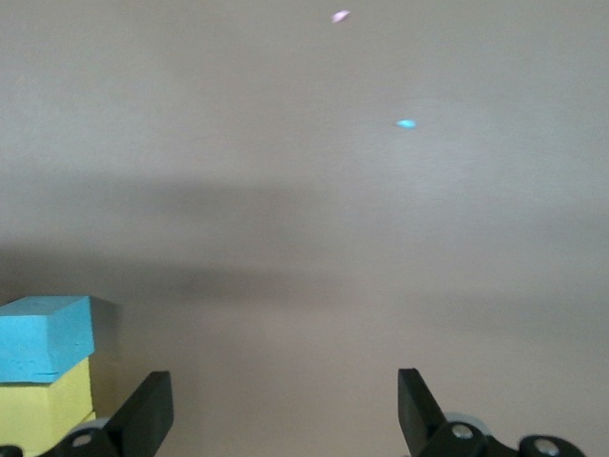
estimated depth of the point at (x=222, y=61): 13.3 in
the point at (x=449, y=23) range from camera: 12.8 in
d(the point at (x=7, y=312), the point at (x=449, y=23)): 17.7 in
